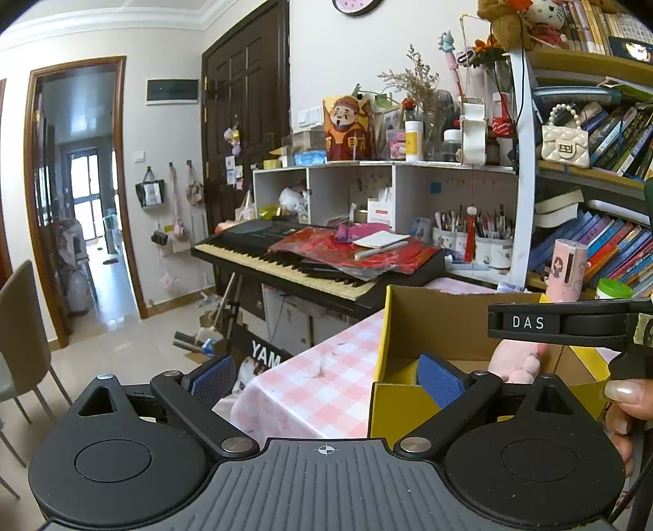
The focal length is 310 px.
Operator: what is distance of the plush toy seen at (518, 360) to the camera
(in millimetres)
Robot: around 316 mm
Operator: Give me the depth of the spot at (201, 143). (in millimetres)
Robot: around 2237 mm
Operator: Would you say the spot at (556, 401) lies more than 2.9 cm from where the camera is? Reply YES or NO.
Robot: YES
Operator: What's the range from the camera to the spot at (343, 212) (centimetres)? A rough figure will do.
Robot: around 131 cm
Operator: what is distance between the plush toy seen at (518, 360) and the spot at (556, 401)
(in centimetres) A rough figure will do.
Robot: around 30 cm
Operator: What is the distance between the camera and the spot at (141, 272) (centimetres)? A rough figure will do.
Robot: around 213 cm
